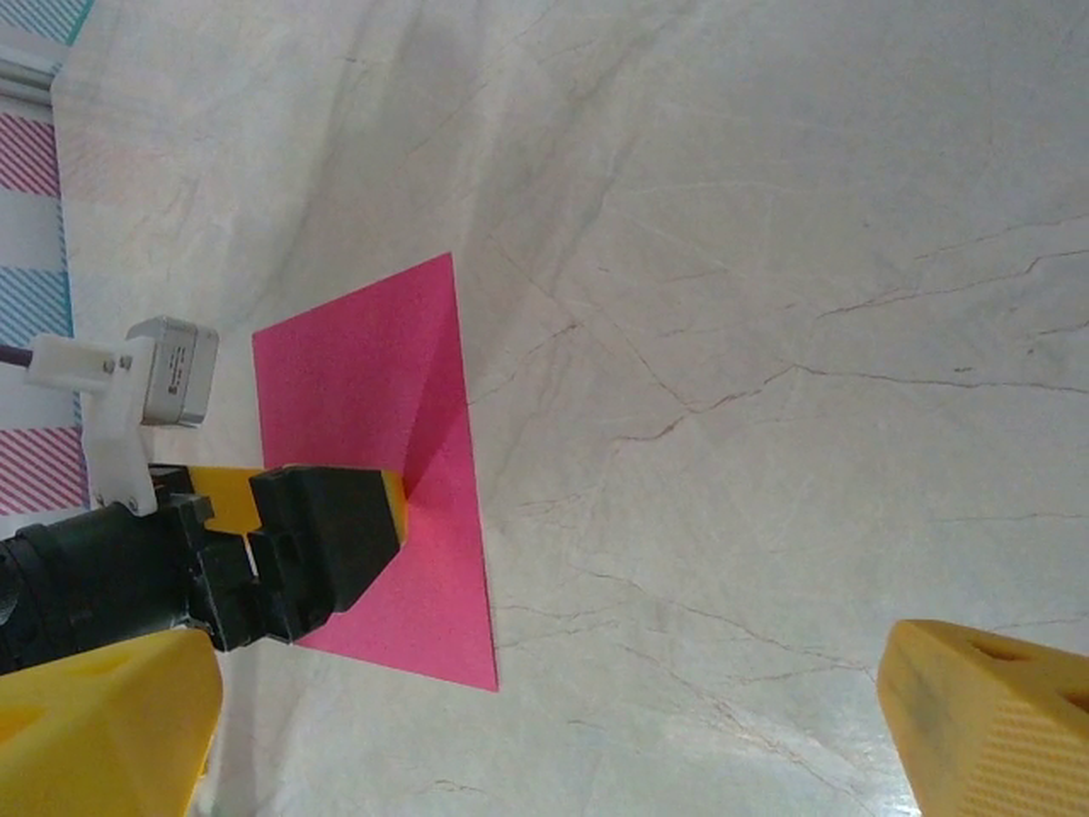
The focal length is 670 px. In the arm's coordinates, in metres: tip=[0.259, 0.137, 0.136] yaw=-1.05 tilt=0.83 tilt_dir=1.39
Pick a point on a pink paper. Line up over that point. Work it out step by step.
Pink paper: at (361, 375)
Where the gripper would land: (830, 542)
Gap right in the image: about -0.227 m
Gap up in the image: about 0.063 m
Image right, in the arm's axes = (cos(yaw), sin(yaw)) = (cos(-1.05), sin(-1.05)) = (0.498, -0.867)
Image up, in the arm's axes = (-sin(yaw), cos(yaw)) = (0.867, 0.498)
Move = gap right * image right + gap up * image up = -0.227 * (0.498, -0.867) + 0.063 * (0.867, 0.498) = (-0.058, 0.228) m
New position = tip + move = (0.259, 0.137) + (-0.058, 0.228) = (0.201, 0.365) m
Length of the move = sqrt((-0.058)^2 + 0.228^2) = 0.235 m
Lined up before the move (within 0.02 m)? 0.235 >= 0.02, so no
